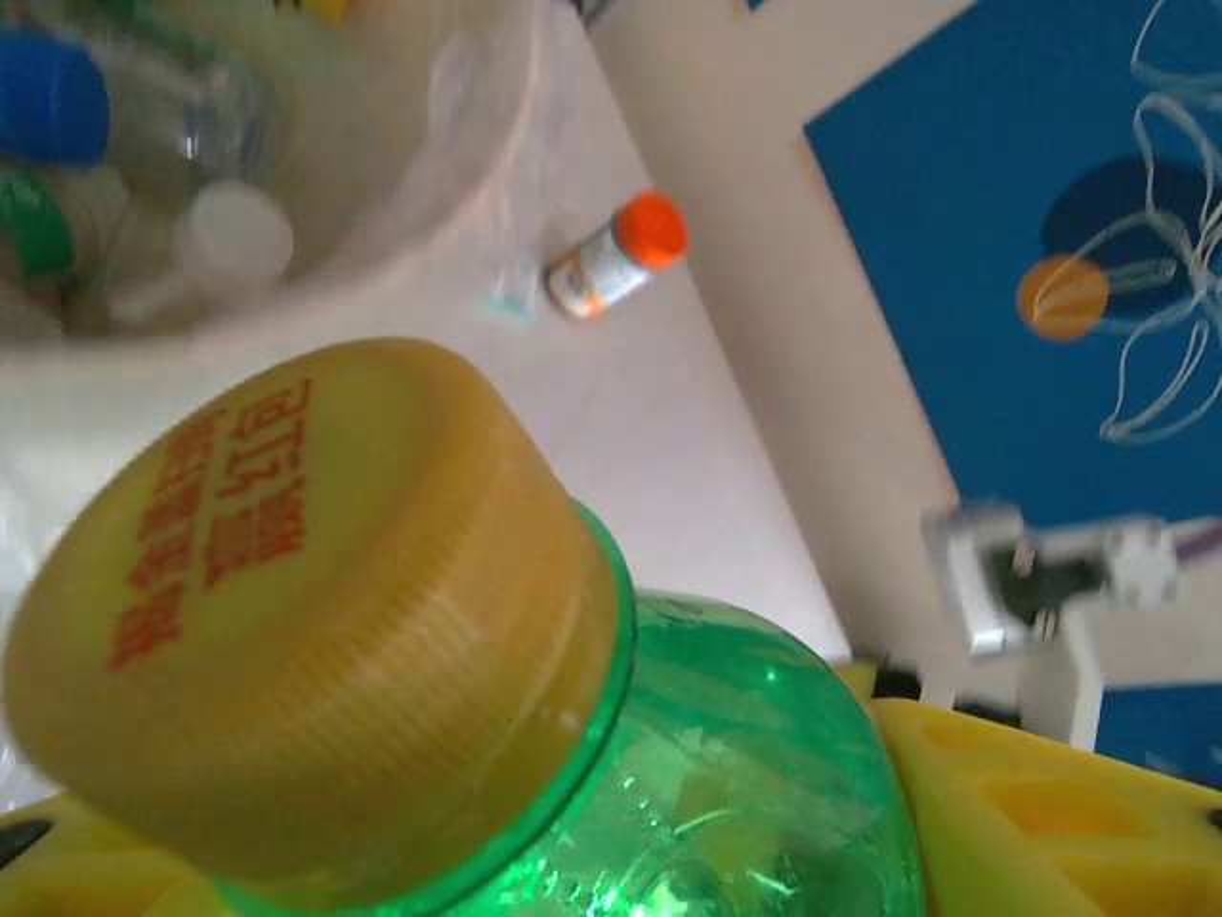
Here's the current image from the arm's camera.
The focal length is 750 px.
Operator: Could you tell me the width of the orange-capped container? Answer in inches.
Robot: 1.9 inches
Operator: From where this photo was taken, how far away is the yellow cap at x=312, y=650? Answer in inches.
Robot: 1.9 inches
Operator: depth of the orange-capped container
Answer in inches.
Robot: 20.2 inches
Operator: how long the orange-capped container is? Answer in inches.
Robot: 4.5 inches
